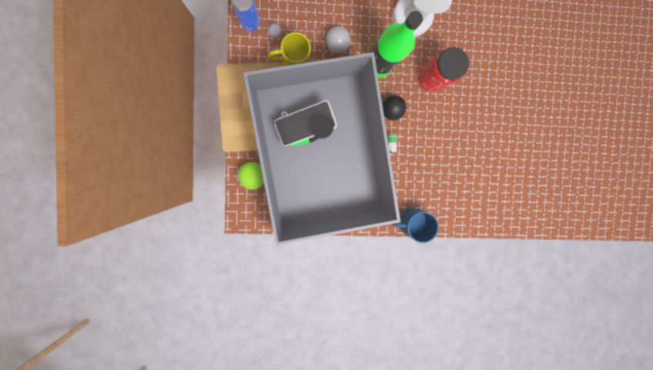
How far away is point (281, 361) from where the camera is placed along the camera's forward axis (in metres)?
1.82

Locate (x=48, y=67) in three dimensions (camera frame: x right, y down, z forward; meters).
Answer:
(-1.347, -0.570, 1.630)

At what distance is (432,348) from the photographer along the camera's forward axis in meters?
1.88

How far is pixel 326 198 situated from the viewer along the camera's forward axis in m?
0.95

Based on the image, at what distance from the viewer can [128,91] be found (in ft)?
3.46

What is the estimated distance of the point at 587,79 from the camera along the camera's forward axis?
99.2cm

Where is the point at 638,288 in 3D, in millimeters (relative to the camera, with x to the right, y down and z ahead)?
(1808, 600, 1945)

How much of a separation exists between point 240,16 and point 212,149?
999 mm

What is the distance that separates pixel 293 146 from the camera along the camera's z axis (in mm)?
938

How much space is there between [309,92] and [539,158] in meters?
0.71

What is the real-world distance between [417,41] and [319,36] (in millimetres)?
278

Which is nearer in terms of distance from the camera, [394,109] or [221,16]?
[394,109]

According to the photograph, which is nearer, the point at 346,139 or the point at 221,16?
the point at 346,139

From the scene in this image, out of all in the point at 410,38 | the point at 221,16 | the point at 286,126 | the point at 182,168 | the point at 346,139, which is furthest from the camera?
the point at 221,16

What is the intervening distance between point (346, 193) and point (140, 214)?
73.2cm

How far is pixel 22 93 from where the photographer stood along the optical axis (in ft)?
5.34

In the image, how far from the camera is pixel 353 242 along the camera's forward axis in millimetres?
1801

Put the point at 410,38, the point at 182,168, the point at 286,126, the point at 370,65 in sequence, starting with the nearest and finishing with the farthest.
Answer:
the point at 410,38 → the point at 370,65 → the point at 286,126 → the point at 182,168

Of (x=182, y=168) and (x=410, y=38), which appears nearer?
(x=410, y=38)

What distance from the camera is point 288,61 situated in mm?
839

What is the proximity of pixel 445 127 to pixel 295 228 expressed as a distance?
51.7cm

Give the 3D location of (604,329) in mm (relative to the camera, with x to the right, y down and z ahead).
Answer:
(1614, 837, 1947)

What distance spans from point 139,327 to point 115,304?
17.0 centimetres
